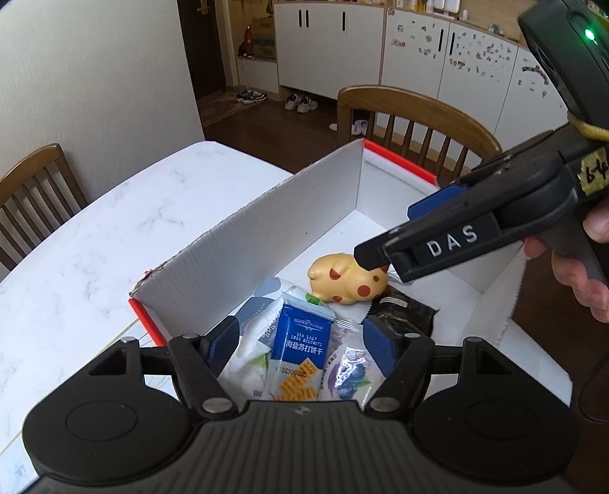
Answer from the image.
[INFO] depth at the spot at pixel (254, 101) (cm): 238.6
[INFO] the spot at pixel (115, 309) depth from viewpoint (cm): 28.6
[INFO] range offset the spot at pixel (177, 35) behind the spot at pixel (355, 199) (cm): 44.9
[INFO] camera depth of the spot at pixel (322, 170) (cm): 27.7
[INFO] straight-line distance the spot at pixel (322, 170) to the spot at pixel (355, 199) (cm): 9.8
[INFO] the spot at pixel (255, 102) depth (from camera) (cm): 239.8
[INFO] the spot at pixel (114, 118)–the spot at pixel (177, 35) distance (cm): 41.2
[INFO] the spot at pixel (114, 118) z distance from camera (cm): 83.0
